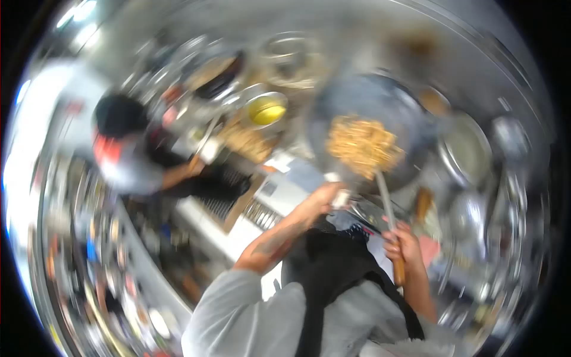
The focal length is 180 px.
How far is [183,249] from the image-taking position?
4.188 ft

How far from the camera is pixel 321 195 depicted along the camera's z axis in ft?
1.50

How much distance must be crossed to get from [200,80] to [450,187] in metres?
1.44

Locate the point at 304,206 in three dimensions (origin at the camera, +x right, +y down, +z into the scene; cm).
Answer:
(5.0, 5.4, 45.3)

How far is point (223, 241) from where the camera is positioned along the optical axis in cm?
158.1

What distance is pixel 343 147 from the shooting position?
590 mm

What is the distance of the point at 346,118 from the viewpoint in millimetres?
642

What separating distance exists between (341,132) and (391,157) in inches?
7.93

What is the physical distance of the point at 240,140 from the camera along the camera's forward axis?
83.4cm

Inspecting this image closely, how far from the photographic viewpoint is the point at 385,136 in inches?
20.78

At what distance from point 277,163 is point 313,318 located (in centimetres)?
63.4

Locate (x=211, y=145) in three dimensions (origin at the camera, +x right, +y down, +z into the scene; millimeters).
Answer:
(-368, -197, 855)

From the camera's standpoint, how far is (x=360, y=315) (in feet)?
0.68

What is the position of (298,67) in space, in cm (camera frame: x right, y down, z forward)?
(7.2, -59.5, 78.1)

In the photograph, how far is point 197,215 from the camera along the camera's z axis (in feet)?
5.36
